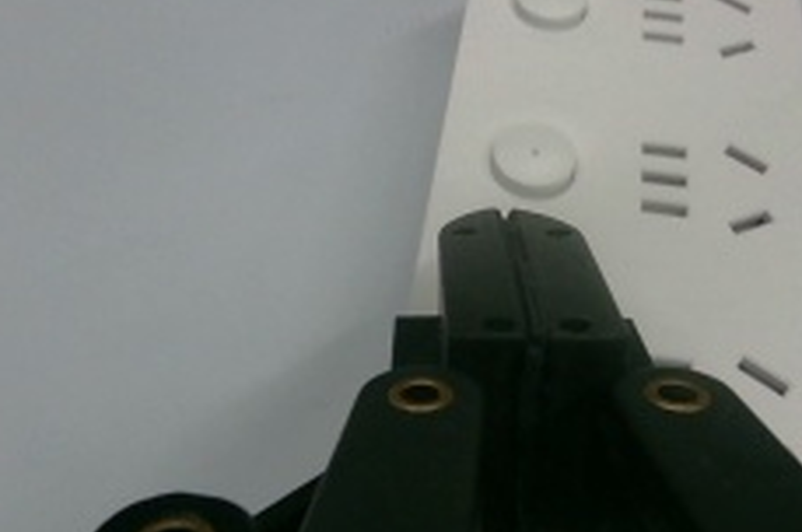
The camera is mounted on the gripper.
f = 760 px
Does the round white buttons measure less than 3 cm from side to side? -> yes
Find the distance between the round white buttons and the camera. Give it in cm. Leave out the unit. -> 13.1
